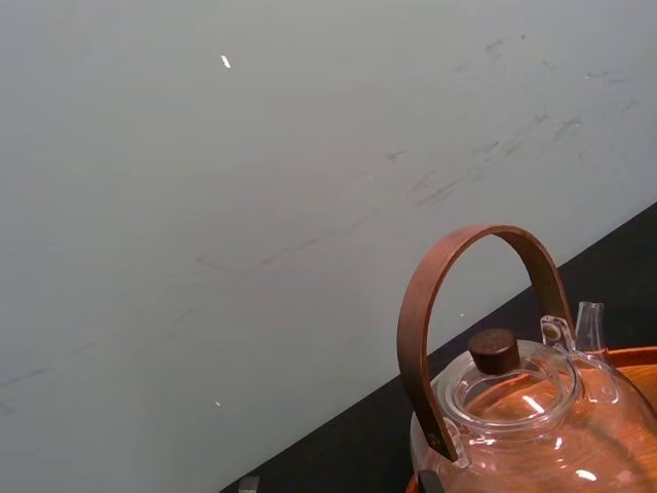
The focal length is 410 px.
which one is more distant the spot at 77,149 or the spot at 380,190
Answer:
spot at 380,190
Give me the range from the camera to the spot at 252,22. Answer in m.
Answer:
0.362
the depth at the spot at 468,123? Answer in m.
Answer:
0.446
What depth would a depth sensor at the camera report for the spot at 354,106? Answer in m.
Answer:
0.401
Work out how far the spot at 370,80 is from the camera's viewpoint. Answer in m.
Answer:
0.403
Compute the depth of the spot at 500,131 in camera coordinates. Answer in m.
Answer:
0.460
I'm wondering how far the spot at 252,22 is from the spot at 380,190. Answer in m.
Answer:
0.197
